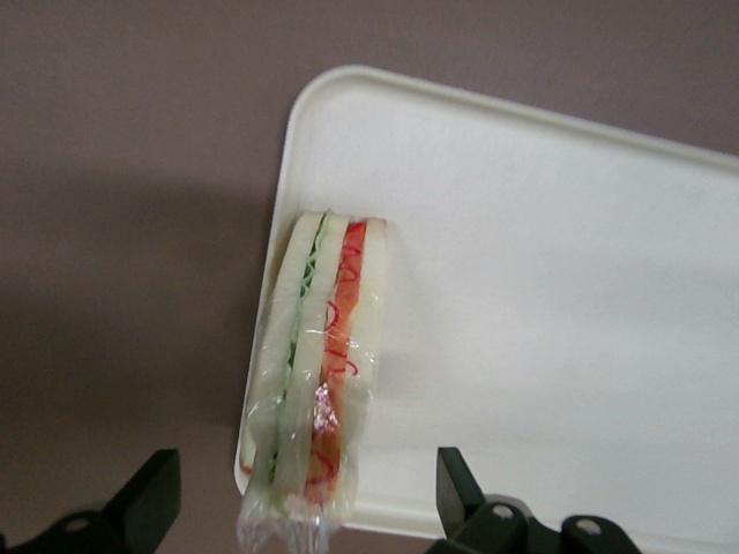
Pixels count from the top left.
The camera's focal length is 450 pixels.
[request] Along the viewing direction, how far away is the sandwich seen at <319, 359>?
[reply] ~187 mm
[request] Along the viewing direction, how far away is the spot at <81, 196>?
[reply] ~237 mm
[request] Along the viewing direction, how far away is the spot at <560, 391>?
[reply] ~276 mm
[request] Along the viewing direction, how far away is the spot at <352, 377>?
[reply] ~188 mm
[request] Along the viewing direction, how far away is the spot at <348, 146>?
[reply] ~235 mm
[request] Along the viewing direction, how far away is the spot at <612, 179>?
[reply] ~247 mm
